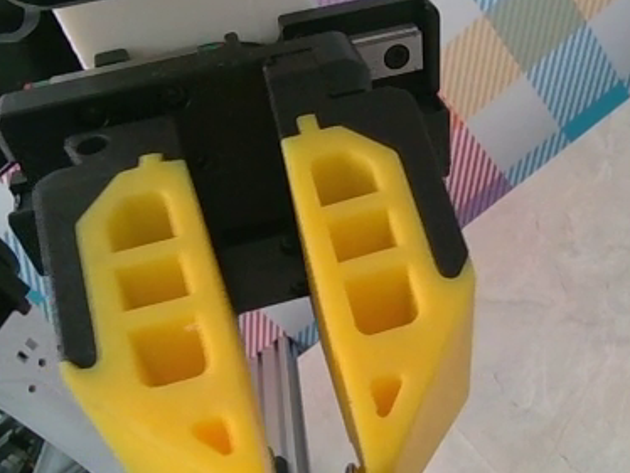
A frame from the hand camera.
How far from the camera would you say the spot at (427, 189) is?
0.116 m
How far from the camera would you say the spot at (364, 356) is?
0.101 m
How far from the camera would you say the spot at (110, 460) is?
0.498 m
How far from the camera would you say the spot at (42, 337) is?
0.459 m
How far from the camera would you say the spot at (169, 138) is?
0.130 m
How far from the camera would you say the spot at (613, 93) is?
0.778 m
